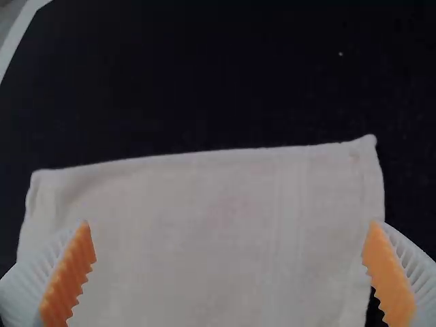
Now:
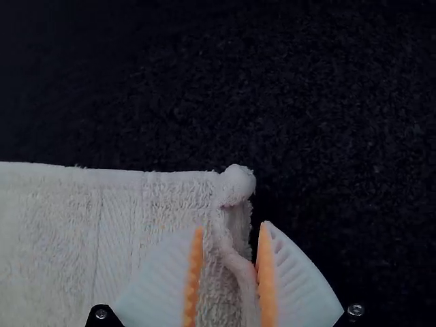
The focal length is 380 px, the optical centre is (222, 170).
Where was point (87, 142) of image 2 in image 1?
[262, 136]
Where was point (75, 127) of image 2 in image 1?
[251, 129]
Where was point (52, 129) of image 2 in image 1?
[233, 131]
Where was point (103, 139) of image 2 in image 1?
[273, 134]
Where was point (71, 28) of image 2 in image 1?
[229, 71]
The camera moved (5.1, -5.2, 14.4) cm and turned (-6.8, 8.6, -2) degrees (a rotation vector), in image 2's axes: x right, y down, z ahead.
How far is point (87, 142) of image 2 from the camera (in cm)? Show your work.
Match in image 1: (262, 136)
Lens distortion: too large to triangulate
Depth by eye: about 16.6 cm
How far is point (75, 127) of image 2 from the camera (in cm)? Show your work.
Match in image 1: (251, 129)
Lens distortion: too large to triangulate
Depth by eye: about 17.2 cm
